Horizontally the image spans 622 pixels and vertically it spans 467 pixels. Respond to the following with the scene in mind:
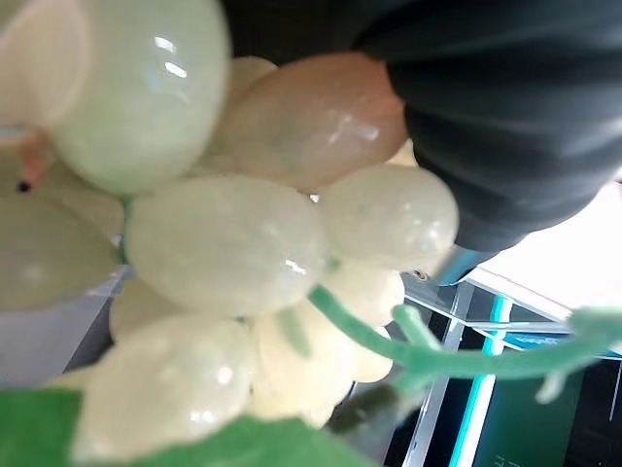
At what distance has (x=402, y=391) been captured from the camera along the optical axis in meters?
0.084

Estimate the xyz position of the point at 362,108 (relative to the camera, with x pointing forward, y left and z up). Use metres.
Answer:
(0.061, -0.009, 0.029)

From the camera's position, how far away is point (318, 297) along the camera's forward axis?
3.48 inches

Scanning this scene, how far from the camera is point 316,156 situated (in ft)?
0.213

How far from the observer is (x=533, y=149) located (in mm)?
54

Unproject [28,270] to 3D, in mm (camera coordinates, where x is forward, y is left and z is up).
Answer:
(61, 58, -4)

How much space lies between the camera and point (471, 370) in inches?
3.09

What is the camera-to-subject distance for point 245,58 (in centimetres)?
7.1

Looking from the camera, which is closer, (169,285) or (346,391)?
(169,285)

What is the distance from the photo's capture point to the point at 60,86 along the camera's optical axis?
0.168 ft

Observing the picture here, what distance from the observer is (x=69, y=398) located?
0.052 meters

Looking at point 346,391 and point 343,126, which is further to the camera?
point 346,391

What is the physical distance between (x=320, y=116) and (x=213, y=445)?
0.237 ft

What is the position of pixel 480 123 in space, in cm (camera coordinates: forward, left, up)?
(5.3, -2.9, 2.3)

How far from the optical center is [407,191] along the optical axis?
0.066m

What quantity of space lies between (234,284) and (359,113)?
0.143 ft

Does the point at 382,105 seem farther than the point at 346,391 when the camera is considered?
No

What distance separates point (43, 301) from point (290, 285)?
5.0 cm

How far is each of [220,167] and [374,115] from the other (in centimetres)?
3.5

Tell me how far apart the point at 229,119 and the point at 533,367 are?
0.091 metres

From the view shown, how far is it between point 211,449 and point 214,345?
0.022 metres
